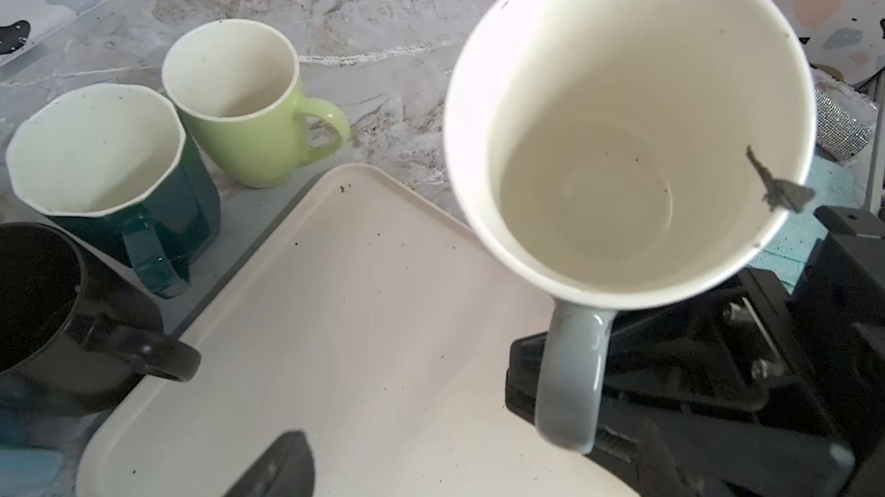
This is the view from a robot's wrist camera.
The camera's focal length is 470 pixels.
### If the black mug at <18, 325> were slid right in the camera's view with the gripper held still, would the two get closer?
yes

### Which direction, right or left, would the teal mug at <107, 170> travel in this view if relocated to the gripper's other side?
right

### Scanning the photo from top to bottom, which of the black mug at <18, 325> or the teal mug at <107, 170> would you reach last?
the black mug

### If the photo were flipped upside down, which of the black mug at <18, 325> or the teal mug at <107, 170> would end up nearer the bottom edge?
the teal mug

